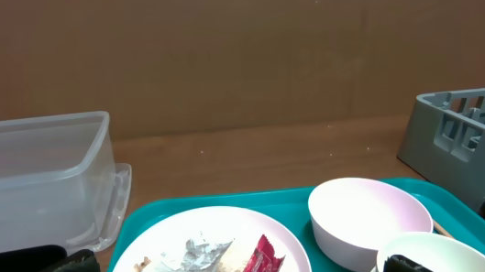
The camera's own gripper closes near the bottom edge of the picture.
Only counting the approach direction, the white plate at (242, 223) is forward of the fingertip plane by 21cm.
From the lens, the white bowl at (364, 211) is about 36cm away.
Taken left-right from the claw, the white bowl at (364, 211) is located 15cm right.
